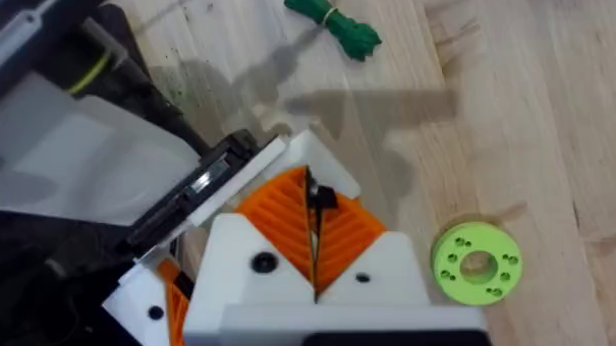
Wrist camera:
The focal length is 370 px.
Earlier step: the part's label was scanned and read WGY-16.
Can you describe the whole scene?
A gripper with white parts and ribbed orange fingers reaches in from the bottom of the view, over a pale wooden surface. A lime green disc with a central hole and smaller holes around it lies to the right, and a dark green bundle held by a band lies at the top. Black and white equipment fills the left side, and shadows fall across the wood.
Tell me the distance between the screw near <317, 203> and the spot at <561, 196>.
Approximately 32.6 centimetres
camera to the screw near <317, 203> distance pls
Approximately 17.9 centimetres
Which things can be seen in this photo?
A white and orange gripper, a lime green round part with holes, a tied dark green bundle, black and white equipment, and a wooden surface.
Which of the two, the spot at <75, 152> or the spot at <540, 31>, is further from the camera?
The spot at <540, 31>
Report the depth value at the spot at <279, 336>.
Approximately 10.5 centimetres
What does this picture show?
It shows a close view of a white and orange gripper above a light wooden surface, with a bright green ring-shaped part and a dark green bundle lying nearby.
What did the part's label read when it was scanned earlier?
WGY-16
